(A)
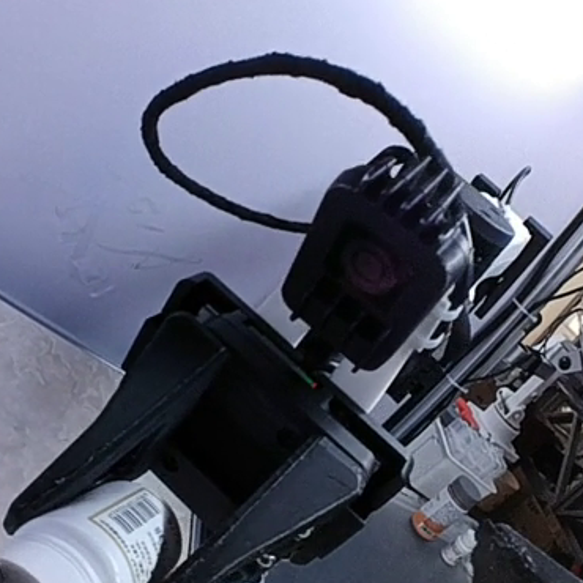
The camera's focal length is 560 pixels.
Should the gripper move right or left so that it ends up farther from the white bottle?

right

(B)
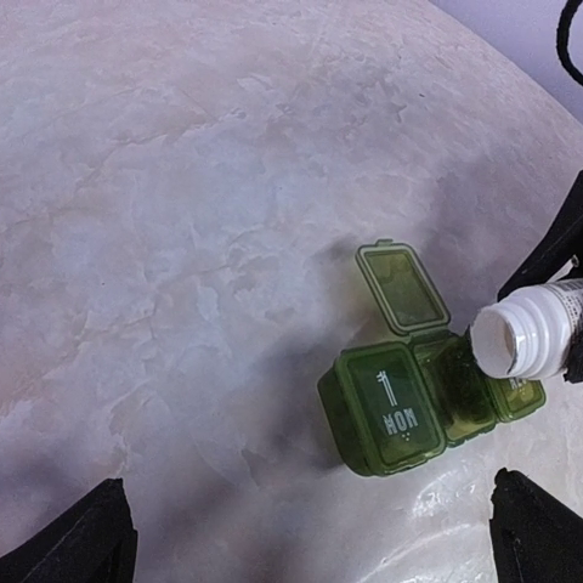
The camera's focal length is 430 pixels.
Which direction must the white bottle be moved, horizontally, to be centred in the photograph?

left

